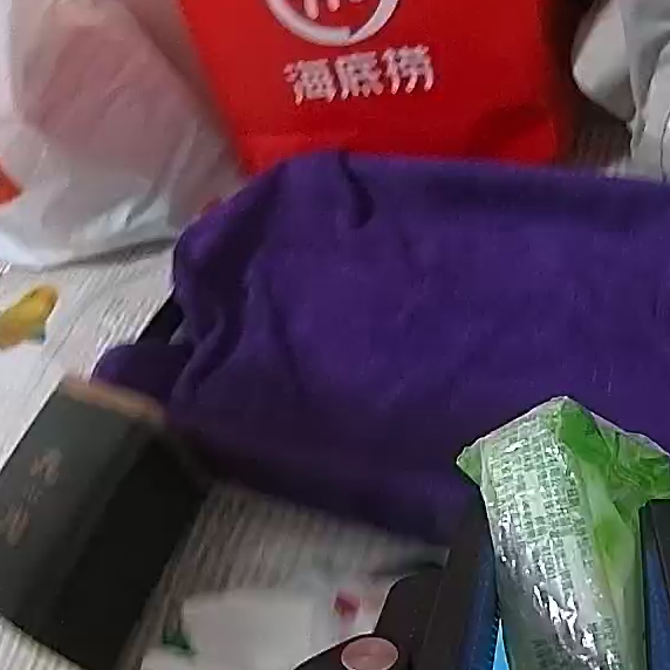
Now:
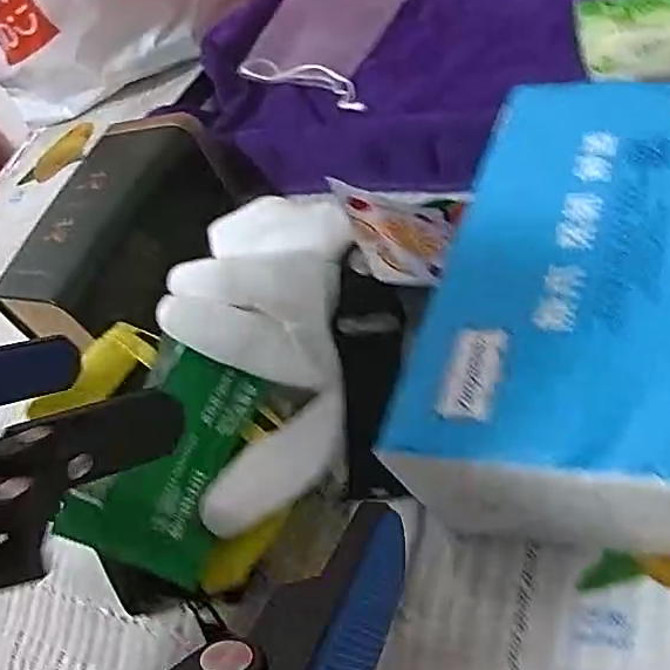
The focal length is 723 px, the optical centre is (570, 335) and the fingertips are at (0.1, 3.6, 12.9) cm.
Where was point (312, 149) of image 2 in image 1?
[290, 464]
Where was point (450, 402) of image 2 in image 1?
out of view
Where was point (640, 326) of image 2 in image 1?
out of view
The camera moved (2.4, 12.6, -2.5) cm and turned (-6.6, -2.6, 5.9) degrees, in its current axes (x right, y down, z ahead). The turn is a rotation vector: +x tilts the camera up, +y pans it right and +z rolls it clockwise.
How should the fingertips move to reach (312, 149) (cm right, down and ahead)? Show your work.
Same point in image 1: (290, 464)
Lens distortion: too large to triangulate
Depth ≈ 32.4 cm
Right of the camera ≈ -12.4 cm
Down from the camera ≈ -8.9 cm
From the fingertips = (right, down, depth) − fingertips = (-12.4, -8.9, 32.4) − (0.1, 3.6, 12.9) = (-12.5, -12.5, 19.5) cm
Would closing now pinch that exact spot? no
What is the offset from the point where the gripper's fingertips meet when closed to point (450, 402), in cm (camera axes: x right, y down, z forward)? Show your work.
Same point in image 1: out of view, so can't triangulate
Depth ≈ 18.7 cm
Right of the camera = (x − centre x) × depth / focal length = (450 − 570) × 18.7 / 723 = -3.1 cm
Down from the camera = (y − centre y) × depth / focal length = (402 − 335) × 18.7 / 723 = 1.7 cm
From the fingertips = (right, down, depth) − fingertips = (-3.1, 1.7, 18.7) − (0.1, 3.6, 12.9) = (-3.2, -1.9, 5.8) cm
Would closing now pinch that exact spot? no
